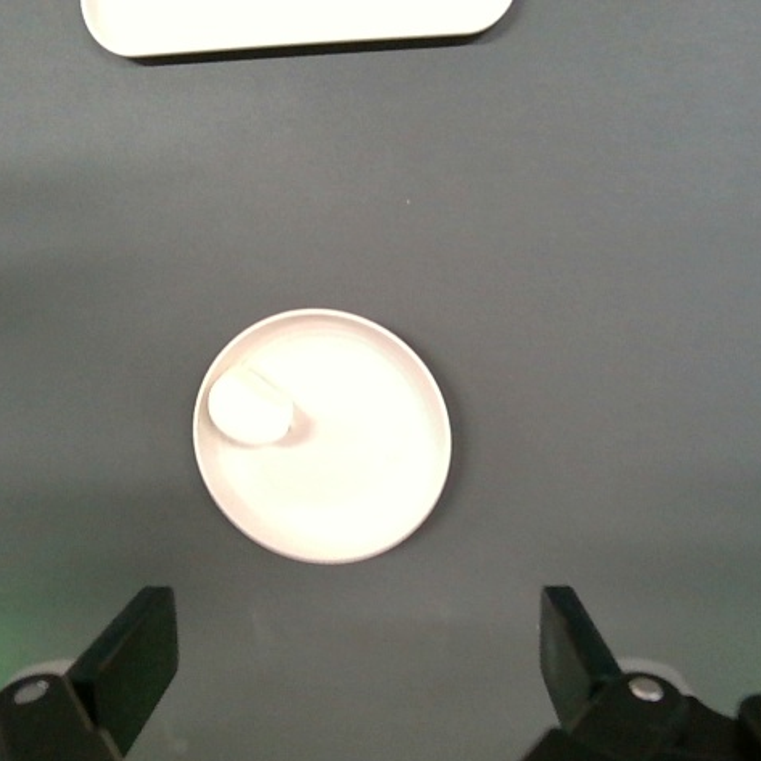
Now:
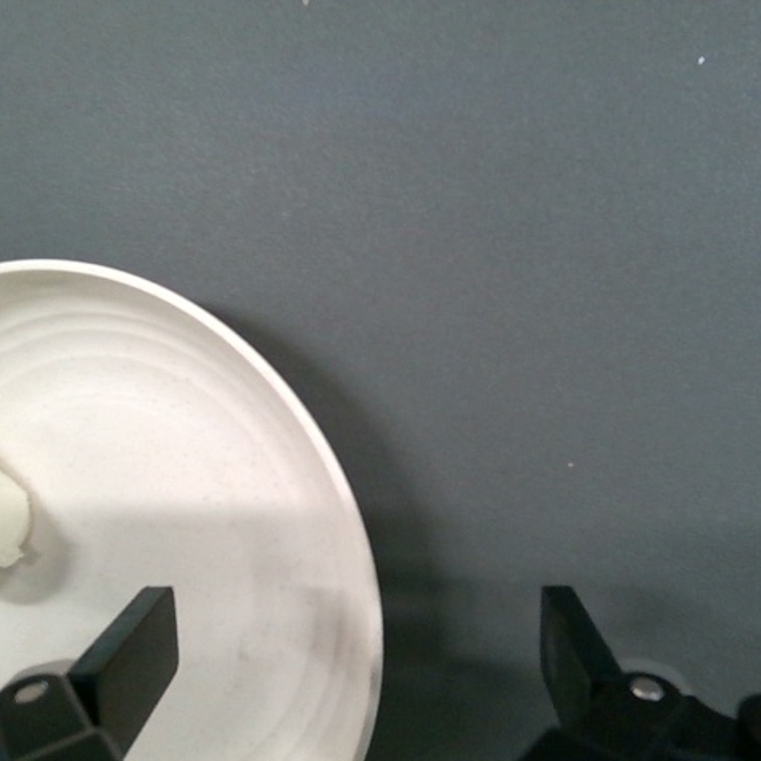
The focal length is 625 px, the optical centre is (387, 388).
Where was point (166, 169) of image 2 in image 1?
[340, 266]
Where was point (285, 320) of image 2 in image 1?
[394, 328]
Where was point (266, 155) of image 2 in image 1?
[384, 261]
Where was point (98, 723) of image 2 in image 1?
on the gripper
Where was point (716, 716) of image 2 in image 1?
on the gripper
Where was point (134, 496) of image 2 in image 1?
[333, 401]
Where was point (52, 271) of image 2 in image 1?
[307, 314]
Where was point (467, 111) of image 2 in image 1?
[466, 247]
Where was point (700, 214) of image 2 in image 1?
[551, 288]
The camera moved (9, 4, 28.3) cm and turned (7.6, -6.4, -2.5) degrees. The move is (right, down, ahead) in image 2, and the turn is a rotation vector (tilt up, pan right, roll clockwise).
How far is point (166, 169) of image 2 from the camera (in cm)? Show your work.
In image 1: (340, 266)
Lens distortion: small
Without the rotation = (340, 266) rotated by (-7.6, 6.4, 2.5) degrees = (414, 350)
Parallax in x = 414 - 166 = 248 px
Pixels from centre = 414 - 387 = 27 px
Depth = (focal length * move right - pixels from centre * move ahead) / parallax = (625 * 9 - 27 * 28.3) / 248 = (5625 - 764.1) / 248 = 4860.9 / 248 = 19.6 cm
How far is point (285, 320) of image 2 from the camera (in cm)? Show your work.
In image 1: (394, 328)
Lens distortion: small
Without the rotation = (394, 328) rotated by (-7.6, 6.4, 2.5) degrees = (465, 413)
Parallax in x = 465 - 285 = 180 px
Pixels from centre = 465 - 387 = 78 px
Depth = (focal length * move right - pixels from centre * move ahead) / parallax = (625 * 9 - 78 * 28.3) / 180 = (5625 - 2207.4) / 180 = 3417.6 / 180 = 19.0 cm
